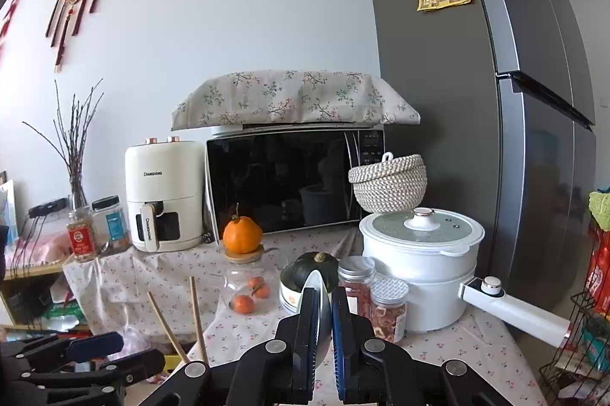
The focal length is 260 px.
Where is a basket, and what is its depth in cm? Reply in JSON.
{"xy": [391, 185], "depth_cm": 48.8}
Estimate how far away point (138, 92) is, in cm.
65.4
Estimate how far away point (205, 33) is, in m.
0.674
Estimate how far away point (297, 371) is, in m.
0.070
